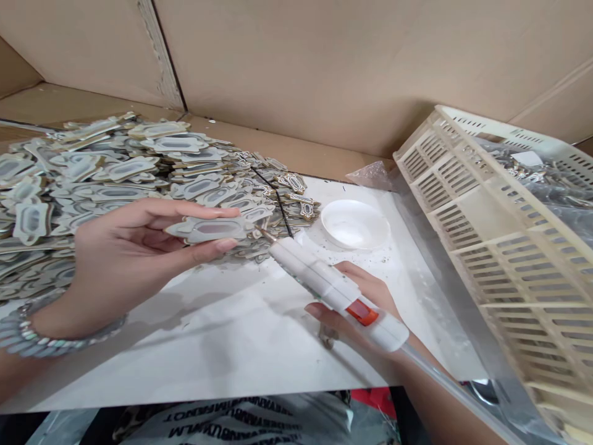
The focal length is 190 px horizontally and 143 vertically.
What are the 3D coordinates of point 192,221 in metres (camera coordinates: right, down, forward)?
(-0.066, -0.001, 0.132)

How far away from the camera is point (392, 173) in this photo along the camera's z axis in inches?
17.88

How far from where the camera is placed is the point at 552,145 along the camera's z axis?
0.383 metres

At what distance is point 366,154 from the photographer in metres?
0.517

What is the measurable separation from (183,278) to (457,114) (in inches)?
22.96

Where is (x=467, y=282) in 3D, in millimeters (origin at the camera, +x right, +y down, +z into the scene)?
(239, 111, 250)

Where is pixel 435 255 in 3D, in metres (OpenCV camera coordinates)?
(0.261, 0.081, 0.340)

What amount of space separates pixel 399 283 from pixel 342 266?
0.163m

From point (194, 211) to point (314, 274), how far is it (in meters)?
0.093

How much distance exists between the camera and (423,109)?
15.53 inches

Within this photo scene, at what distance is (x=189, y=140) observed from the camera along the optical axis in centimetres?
23.0

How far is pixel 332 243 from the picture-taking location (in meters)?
0.314

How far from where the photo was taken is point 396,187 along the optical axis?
0.434 m

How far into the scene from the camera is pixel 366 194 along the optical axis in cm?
40.6

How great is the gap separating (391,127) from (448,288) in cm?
46.4

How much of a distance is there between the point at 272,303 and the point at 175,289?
112 millimetres

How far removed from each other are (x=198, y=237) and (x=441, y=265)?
389 mm

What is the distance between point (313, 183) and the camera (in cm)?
39.7
